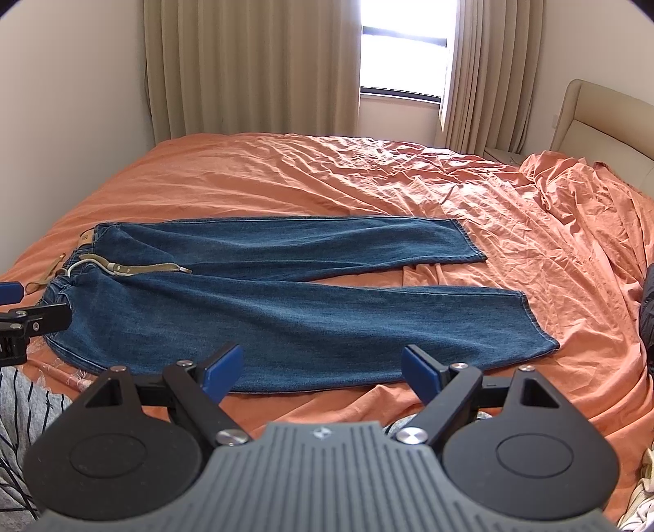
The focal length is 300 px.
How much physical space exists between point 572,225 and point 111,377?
3.690 feet

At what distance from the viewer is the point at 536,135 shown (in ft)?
5.064

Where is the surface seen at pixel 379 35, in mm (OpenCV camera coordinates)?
(367, -1540, 1518)

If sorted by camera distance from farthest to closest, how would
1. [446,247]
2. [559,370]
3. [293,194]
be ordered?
[293,194]
[446,247]
[559,370]

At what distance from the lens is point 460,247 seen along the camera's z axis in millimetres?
646

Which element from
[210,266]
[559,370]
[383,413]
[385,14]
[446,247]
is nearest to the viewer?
[383,413]

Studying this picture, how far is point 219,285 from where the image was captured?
488 millimetres

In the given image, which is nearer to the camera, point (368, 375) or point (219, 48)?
point (368, 375)

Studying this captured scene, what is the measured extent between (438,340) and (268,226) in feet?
1.417

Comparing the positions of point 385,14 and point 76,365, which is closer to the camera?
point 76,365

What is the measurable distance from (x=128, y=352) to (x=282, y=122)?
173.8 centimetres

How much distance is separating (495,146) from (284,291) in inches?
77.15

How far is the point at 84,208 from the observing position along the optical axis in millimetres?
726

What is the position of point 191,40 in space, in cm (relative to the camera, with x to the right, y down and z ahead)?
(-83.3, -148.2, 139.7)

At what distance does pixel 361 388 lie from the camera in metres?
0.374

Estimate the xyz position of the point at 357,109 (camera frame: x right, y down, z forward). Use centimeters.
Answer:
(20.9, -99.8, 167.8)

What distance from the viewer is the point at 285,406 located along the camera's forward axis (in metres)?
0.354

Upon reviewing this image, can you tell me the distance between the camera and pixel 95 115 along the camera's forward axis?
1148mm

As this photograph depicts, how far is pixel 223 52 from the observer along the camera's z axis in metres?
1.439

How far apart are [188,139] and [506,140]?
1967 mm

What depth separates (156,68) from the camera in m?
1.472

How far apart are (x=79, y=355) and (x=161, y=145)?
1123 millimetres

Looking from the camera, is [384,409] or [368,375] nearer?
[384,409]
